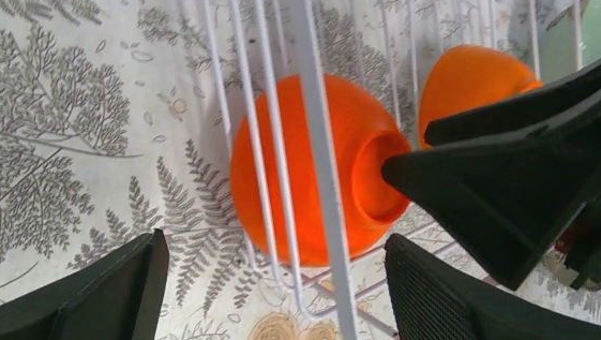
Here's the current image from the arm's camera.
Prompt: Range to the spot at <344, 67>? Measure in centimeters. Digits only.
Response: 32.6

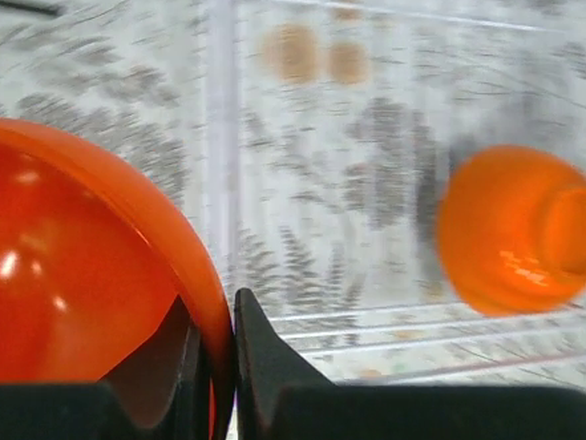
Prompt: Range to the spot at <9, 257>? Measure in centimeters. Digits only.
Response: 15.7

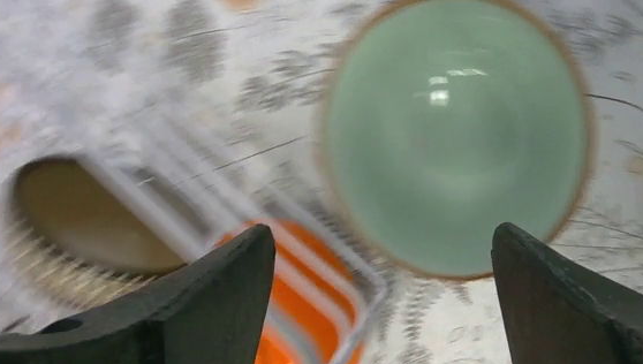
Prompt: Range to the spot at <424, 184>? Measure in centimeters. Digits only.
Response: 24.9

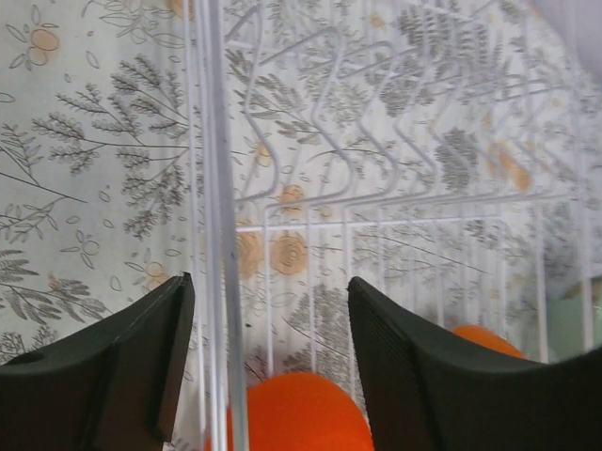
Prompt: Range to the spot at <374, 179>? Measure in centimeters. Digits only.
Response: 32.2

